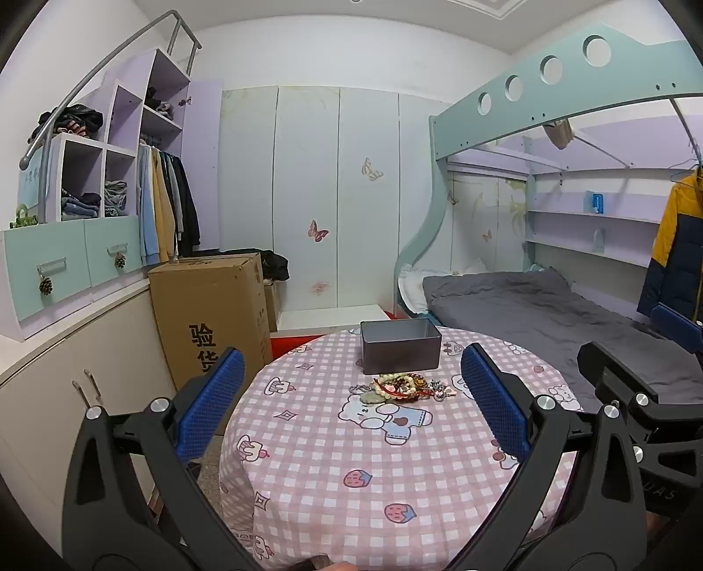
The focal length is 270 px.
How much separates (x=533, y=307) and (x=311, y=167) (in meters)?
1.491

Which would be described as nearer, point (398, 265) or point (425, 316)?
point (425, 316)

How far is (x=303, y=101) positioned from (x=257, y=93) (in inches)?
12.37

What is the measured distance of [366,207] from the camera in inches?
64.99

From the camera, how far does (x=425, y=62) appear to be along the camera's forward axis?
152.3 cm

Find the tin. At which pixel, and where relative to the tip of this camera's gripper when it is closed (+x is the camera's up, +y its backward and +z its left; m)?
[401,345], offset (-0.093, -0.320, -0.082)

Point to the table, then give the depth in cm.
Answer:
(334,474), 24.4 cm

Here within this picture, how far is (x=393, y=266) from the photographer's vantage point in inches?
69.12

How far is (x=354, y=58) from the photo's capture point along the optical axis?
1448 millimetres

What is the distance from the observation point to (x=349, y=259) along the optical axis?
1699mm

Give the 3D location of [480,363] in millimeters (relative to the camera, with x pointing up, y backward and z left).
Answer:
(-34, -88, -47)

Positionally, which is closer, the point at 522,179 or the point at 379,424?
the point at 379,424

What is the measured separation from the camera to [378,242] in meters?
1.707

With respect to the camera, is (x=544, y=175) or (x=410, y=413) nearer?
(x=410, y=413)

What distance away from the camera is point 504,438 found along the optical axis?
0.211 feet

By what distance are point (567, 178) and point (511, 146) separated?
52.9cm

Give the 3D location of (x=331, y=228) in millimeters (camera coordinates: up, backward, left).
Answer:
(262, -1641, 138)

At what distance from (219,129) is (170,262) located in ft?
2.901

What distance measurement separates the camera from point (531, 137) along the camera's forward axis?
169.2 centimetres
